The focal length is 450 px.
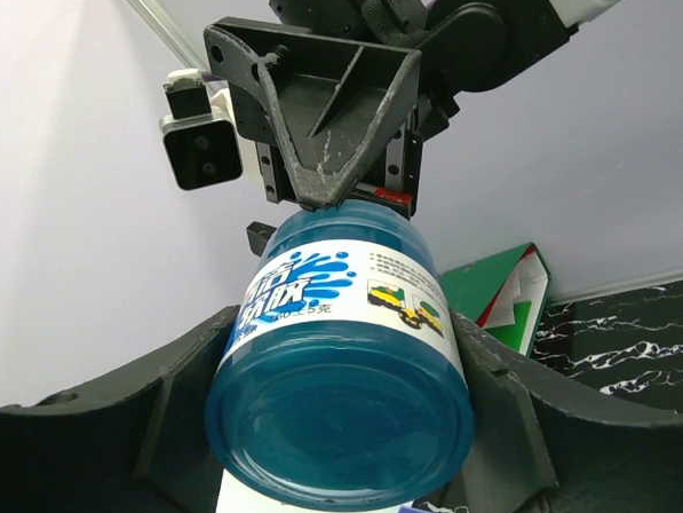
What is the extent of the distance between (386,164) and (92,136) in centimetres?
67.9

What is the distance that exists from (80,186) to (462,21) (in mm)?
673

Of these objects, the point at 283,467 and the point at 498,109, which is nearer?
the point at 283,467

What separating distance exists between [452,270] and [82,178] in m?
0.666

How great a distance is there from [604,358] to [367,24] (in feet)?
1.681

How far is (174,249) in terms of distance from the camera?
0.761 metres

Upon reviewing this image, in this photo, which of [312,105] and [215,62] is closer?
[312,105]

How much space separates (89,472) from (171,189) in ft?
2.564

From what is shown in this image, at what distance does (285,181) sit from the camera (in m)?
0.271

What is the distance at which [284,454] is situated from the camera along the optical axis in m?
0.103

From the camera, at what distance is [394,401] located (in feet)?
0.310

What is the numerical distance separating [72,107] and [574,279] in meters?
0.884

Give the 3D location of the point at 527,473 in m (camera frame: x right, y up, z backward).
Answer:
(0.036, -0.042, -0.084)

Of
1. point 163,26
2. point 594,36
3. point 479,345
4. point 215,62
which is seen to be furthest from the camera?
point 163,26

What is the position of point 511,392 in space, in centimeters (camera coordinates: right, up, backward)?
(3.6, -2.8, -9.1)

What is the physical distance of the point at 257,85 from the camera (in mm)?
191

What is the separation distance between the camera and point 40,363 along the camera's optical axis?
2.022ft

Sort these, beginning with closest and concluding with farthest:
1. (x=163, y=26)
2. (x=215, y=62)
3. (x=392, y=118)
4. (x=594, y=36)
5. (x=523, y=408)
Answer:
(x=523, y=408) < (x=392, y=118) < (x=215, y=62) < (x=594, y=36) < (x=163, y=26)

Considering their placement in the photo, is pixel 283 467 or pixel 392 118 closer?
pixel 283 467

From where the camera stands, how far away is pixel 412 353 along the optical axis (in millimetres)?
91

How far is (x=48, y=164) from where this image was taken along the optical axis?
2.247 ft

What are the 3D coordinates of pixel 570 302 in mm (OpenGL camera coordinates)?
(357, -72, -683)

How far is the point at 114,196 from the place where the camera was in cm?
73.0
